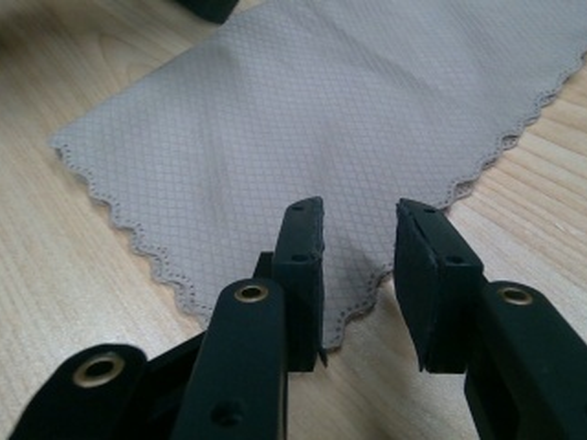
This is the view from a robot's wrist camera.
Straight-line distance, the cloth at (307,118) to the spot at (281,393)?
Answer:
118 mm or so.
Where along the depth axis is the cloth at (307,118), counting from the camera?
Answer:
Maybe 152 mm.
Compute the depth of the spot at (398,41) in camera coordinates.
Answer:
It's 170 mm away.
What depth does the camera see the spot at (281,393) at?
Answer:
About 52 mm.
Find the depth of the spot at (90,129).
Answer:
160 mm or so.
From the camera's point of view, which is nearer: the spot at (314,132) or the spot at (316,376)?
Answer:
The spot at (316,376), by the look of it.
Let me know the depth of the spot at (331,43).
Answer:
173 mm from the camera.
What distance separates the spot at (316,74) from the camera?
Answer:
163 mm or so.
